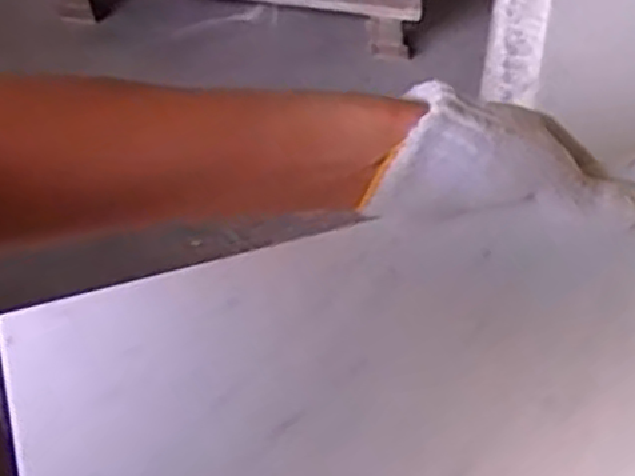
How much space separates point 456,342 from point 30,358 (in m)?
0.210

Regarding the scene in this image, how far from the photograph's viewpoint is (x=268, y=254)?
426 mm

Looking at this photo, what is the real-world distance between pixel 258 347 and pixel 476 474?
11.9cm

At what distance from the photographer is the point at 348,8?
2215 millimetres

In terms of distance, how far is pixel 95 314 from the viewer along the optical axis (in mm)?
441

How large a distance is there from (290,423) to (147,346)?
8.1 cm

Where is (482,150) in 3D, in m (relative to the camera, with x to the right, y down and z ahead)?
(0.070, -0.037, 0.354)

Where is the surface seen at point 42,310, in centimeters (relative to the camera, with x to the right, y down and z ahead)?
(-13.2, 3.5, 44.6)

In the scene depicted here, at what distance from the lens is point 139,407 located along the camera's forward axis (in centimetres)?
43.0

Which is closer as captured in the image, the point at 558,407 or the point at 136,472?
the point at 558,407

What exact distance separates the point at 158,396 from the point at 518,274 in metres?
0.182

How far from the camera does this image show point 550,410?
1.254 feet

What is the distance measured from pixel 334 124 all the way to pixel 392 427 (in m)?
0.142

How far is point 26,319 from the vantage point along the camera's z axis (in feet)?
1.469

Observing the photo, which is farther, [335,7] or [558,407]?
[335,7]

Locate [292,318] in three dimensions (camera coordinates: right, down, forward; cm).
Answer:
(-1.1, 3.8, 41.5)

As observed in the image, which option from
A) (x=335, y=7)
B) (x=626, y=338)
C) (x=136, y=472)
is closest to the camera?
(x=626, y=338)

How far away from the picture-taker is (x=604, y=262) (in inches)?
14.95

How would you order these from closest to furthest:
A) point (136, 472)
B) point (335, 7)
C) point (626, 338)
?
point (626, 338) → point (136, 472) → point (335, 7)

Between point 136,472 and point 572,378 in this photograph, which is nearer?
point 572,378

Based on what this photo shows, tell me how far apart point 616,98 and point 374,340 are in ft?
1.461

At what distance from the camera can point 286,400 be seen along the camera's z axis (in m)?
0.410

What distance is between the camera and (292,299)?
41.7 cm
